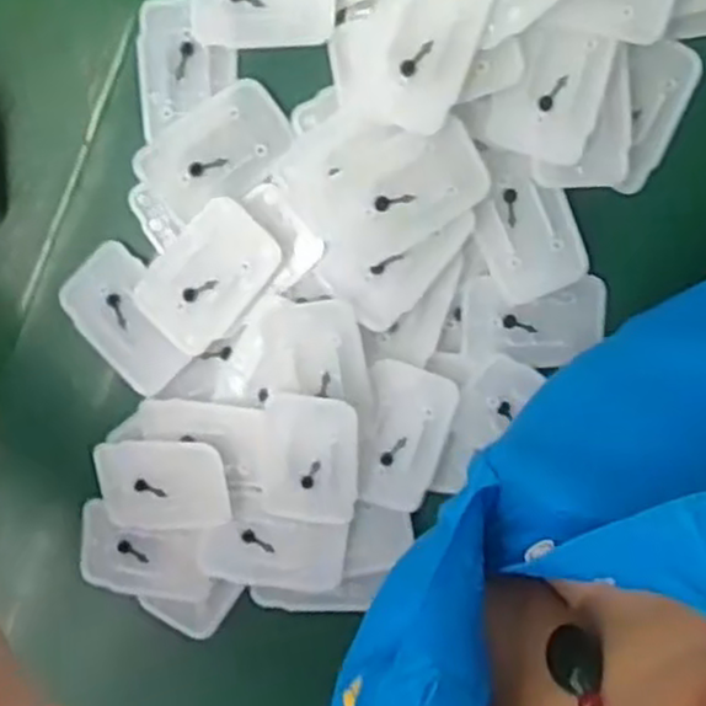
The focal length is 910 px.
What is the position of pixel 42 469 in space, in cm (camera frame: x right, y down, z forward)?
(-16.0, 6.0, 48.6)

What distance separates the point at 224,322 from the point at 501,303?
0.418 ft

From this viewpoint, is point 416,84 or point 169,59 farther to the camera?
point 169,59

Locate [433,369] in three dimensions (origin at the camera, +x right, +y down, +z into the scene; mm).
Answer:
(37, 7, 419)

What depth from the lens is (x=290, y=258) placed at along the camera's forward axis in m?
0.41

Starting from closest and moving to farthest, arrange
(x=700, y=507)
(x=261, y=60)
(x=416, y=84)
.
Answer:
(x=700, y=507), (x=416, y=84), (x=261, y=60)

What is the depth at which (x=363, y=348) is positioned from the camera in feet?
1.36

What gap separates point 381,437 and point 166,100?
18.5 centimetres

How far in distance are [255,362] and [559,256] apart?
145 mm

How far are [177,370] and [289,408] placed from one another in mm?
64

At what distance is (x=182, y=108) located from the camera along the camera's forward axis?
41.8 centimetres

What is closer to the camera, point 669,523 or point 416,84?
point 669,523

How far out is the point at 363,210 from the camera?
0.39m

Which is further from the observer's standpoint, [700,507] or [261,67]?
[261,67]

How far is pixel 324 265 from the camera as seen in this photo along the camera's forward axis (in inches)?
16.01

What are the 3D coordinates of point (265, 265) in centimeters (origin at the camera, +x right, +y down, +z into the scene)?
(-4.0, -4.0, 41.2)

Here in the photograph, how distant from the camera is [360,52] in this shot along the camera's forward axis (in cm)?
37.6

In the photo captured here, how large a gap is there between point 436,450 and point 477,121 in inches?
5.94

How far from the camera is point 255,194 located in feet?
1.34

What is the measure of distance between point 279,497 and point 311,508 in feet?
0.05

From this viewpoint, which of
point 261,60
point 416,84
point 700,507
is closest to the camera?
point 700,507

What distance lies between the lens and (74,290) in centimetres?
44.3

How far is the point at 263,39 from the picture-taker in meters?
0.41
